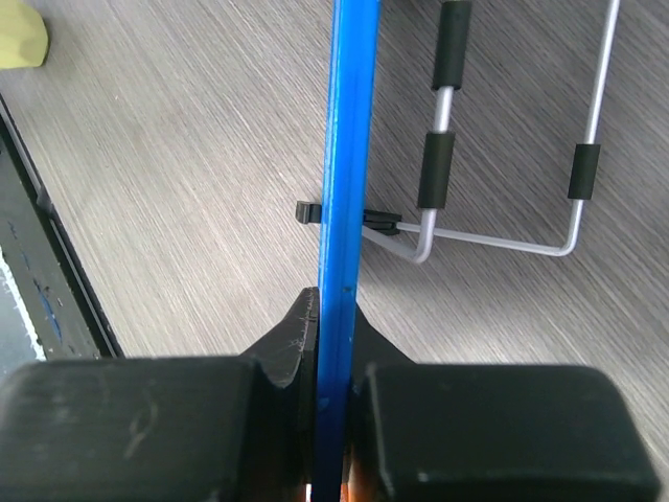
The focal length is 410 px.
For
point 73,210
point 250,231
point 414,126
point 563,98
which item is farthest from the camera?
point 73,210

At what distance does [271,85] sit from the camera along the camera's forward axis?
31.3 cm

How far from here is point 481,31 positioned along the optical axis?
0.235m

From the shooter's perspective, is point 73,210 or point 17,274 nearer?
point 73,210

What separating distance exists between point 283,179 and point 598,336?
229 millimetres

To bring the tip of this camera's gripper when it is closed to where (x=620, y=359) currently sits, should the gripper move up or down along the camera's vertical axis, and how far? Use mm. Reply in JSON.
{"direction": "down", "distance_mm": 40}

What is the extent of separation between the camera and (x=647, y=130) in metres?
0.201

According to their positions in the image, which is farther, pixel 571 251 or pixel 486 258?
pixel 486 258

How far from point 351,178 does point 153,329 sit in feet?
1.318

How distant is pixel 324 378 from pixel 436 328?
7.93 inches

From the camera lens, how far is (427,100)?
0.255 metres

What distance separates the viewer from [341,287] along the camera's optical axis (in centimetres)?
7.2

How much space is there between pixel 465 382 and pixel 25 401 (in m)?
0.036

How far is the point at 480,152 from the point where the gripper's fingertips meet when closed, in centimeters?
14.8

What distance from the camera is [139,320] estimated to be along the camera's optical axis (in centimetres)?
42.2

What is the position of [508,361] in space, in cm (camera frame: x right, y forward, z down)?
(10.3, 24.3, 6.6)

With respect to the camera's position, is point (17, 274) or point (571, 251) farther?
point (17, 274)

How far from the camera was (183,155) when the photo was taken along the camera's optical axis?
0.368m

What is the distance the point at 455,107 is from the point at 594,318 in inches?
5.63

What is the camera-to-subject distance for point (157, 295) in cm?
40.3

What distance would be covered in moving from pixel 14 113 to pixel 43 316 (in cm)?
26.3

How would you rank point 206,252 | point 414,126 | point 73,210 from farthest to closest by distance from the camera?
point 73,210
point 206,252
point 414,126

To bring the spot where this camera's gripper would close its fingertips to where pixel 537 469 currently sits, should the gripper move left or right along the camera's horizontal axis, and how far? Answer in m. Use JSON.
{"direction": "right", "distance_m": 0.017}

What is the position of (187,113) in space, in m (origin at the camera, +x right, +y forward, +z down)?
(-0.132, 0.361, -0.121)

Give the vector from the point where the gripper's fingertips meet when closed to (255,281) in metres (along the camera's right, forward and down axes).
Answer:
(-0.063, 0.188, 0.008)

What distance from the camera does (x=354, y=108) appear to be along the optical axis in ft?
0.216

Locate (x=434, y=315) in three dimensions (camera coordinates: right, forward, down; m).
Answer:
(0.063, 0.263, 0.042)
